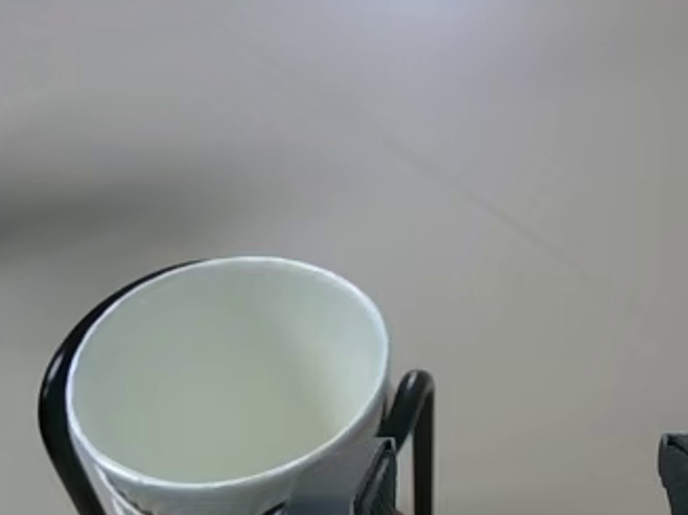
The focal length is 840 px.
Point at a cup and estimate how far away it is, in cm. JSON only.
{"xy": [232, 371], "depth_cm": 23.1}
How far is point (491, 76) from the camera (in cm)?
53.4
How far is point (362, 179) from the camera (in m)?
0.46
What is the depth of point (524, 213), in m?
0.43
